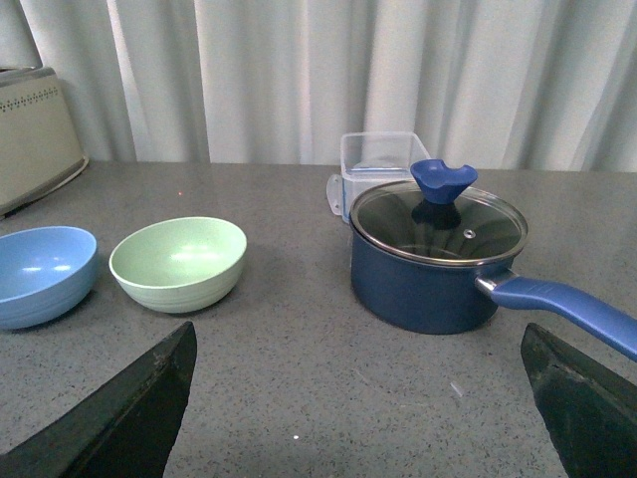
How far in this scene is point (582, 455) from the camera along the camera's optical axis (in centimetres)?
8.0

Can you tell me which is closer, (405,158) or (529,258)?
(529,258)

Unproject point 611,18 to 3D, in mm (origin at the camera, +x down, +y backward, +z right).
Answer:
(-352, -614, 456)

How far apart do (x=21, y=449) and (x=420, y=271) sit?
0.970 feet

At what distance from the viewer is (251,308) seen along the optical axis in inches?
15.91

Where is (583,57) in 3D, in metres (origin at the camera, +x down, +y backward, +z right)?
(-0.314, -0.660, 0.445)

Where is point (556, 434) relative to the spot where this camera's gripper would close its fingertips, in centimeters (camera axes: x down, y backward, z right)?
(2.0, 1.3, 4.5)

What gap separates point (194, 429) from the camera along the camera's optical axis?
28.8 centimetres

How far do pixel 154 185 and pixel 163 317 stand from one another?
0.359m

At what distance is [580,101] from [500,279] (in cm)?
55.3

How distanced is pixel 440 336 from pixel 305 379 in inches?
5.31

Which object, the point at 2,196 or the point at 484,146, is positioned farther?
the point at 484,146

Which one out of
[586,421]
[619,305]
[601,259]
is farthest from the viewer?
[601,259]

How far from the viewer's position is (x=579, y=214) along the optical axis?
591mm

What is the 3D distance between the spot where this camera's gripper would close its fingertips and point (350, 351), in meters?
0.264

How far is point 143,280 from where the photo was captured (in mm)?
410

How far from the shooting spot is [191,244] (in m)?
0.458

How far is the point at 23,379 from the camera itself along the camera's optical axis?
1.067ft

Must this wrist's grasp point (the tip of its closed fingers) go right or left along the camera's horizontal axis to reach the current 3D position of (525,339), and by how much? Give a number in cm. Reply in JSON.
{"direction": "right", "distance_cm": 4.4}

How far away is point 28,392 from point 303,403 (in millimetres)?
221

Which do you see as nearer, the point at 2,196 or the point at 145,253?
the point at 145,253

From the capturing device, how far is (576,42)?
659 mm

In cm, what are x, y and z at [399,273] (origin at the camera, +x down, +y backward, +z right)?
(2.5, -33.9, 6.9)

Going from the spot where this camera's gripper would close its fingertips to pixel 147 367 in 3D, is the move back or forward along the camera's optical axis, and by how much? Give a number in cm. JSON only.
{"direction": "back", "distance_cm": 2.0}

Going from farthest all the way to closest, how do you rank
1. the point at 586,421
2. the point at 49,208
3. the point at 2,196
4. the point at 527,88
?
the point at 527,88, the point at 49,208, the point at 2,196, the point at 586,421

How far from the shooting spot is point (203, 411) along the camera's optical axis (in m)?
0.301
